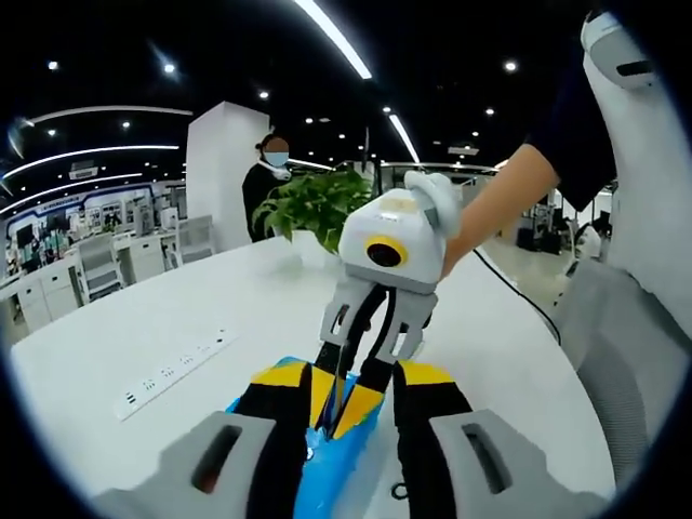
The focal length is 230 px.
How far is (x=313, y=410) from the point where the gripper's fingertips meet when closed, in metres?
0.056

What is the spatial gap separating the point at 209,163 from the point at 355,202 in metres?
2.948

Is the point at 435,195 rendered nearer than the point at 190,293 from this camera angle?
Yes

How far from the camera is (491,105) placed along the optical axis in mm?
2785

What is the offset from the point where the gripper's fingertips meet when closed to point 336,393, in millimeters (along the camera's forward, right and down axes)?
(27, -13, 35)

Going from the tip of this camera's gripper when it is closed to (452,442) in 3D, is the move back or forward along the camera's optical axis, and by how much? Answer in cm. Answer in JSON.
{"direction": "back", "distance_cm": 7.1}

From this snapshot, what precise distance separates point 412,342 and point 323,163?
5.708 meters

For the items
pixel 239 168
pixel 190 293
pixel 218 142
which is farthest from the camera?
pixel 239 168

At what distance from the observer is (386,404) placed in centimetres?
22.5

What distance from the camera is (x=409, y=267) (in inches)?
5.78

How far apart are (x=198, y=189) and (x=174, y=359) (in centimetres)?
331.5

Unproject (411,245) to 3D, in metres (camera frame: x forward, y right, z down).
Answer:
(0.136, 0.037, -0.009)

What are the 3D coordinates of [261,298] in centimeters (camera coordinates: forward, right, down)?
(50.7, -21.2, 8.9)

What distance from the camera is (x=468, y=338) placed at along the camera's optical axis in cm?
33.6

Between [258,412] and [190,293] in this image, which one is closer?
[258,412]

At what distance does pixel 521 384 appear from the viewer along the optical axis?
0.211 metres

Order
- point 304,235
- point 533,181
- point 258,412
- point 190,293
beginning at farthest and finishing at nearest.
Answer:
point 304,235 → point 190,293 → point 533,181 → point 258,412

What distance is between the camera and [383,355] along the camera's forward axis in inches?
5.90

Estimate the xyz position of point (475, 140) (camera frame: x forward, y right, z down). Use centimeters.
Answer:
(441.9, 303.1, -295.2)

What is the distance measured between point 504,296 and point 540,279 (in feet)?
11.347

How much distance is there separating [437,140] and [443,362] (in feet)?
19.081

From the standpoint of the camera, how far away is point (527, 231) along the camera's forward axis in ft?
14.269

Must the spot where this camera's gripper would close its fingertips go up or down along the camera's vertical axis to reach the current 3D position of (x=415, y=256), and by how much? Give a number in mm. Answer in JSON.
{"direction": "up", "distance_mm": 61}

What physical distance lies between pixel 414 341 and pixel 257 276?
2.000 ft

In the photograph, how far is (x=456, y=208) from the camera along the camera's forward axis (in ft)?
0.459

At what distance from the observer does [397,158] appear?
546.3cm

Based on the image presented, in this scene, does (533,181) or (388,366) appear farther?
(533,181)
